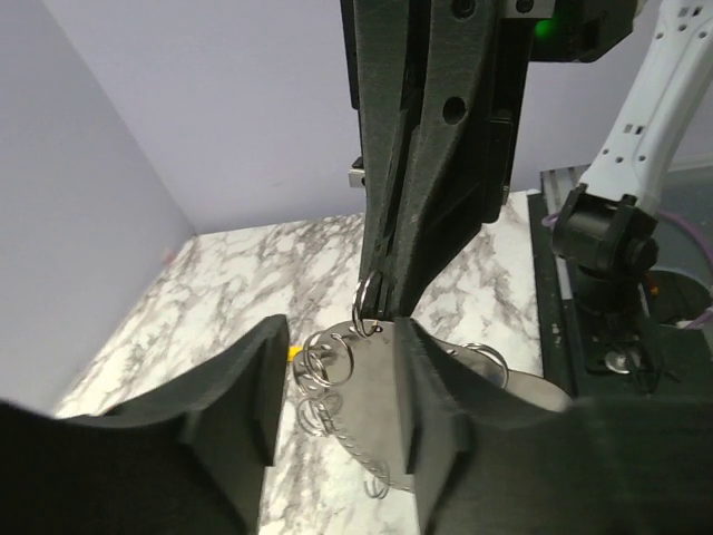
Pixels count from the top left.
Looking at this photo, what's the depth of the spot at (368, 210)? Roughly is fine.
About 16 centimeters.
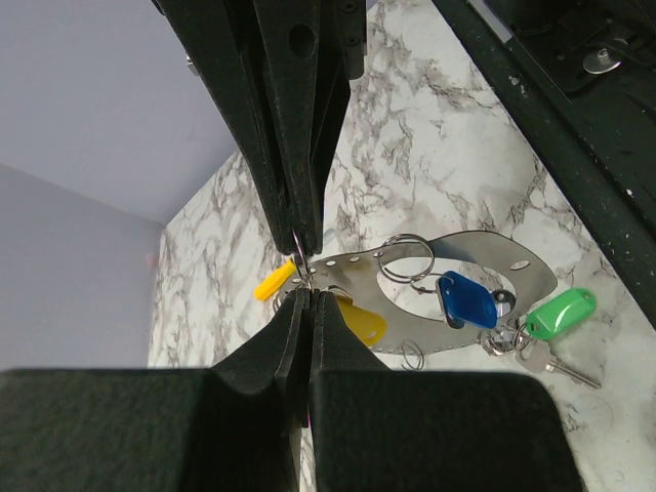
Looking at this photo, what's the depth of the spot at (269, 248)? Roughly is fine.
About 57 centimeters.
